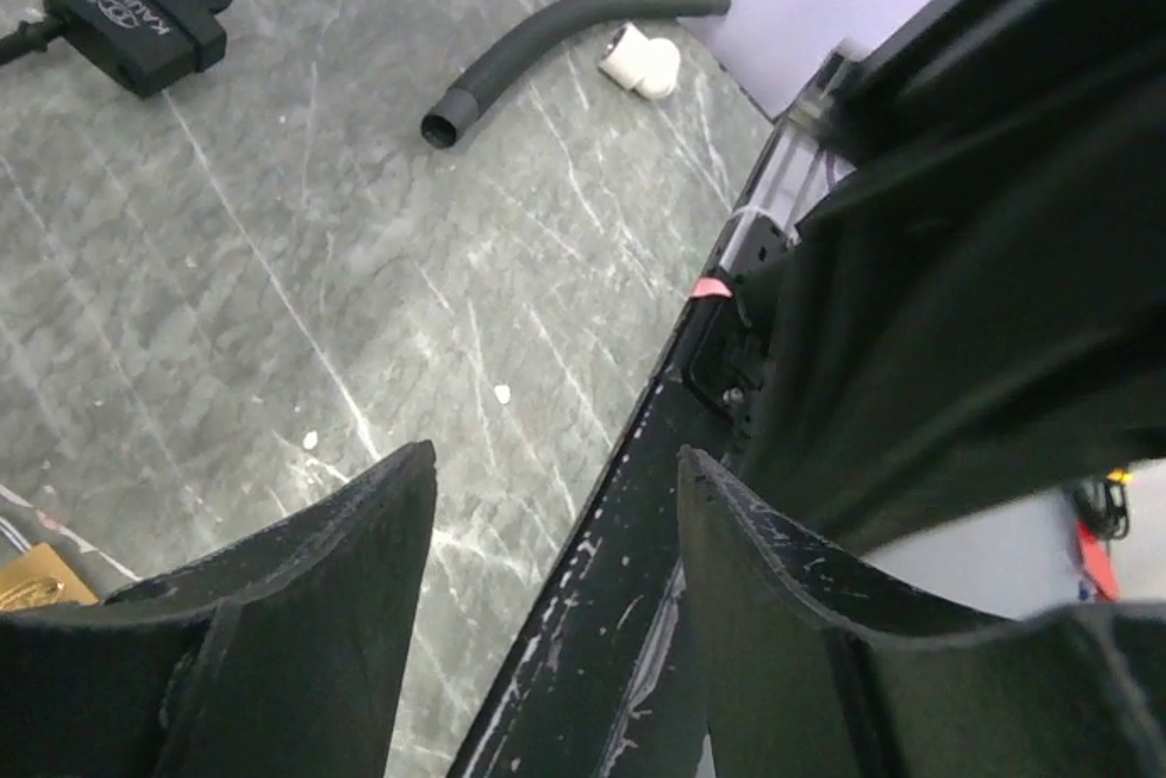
With the gripper fingers opening to 0.088 meters, is the white fitting too wide to fit between them? (yes/no)

No.

Versus the white fitting, is the black padlock at (129, 11) closer or farther in camera depth?

closer

In the wrist camera image, does the black tube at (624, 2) need to be moved right or left to be at the black padlock at (129, 11)?

left

If the robot picked up the black padlock at (129, 11), would it need to carry it left or right to reach the white fitting?

right

quick one: does the brass padlock at (34, 582) move right or left to get to the white fitting?

right

To reach the black tube in this image, which way should the brass padlock at (34, 582) go vertically?

up

